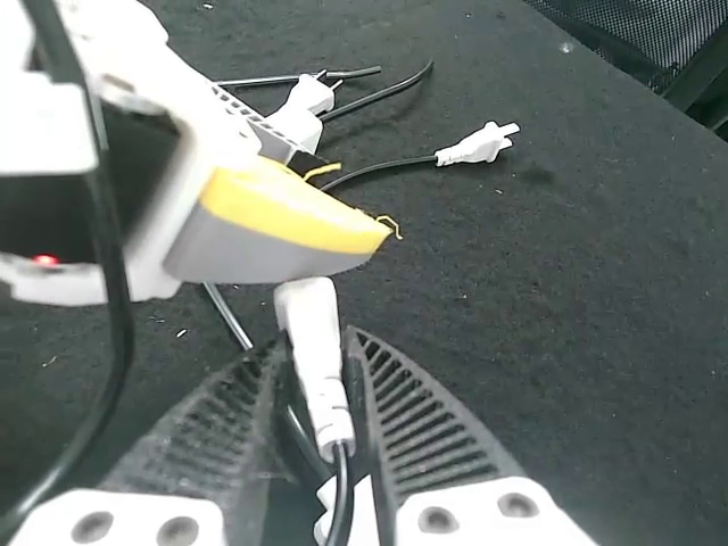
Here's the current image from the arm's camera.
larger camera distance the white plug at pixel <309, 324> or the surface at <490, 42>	The surface at <490, 42>
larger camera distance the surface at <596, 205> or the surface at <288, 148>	The surface at <596, 205>
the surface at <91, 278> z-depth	0.091 m
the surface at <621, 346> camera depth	0.248 m
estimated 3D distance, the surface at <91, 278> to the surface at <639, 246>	0.287 m
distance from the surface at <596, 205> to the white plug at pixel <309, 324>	0.243 m
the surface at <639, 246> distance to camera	0.291 m
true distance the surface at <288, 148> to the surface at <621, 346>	0.189 m
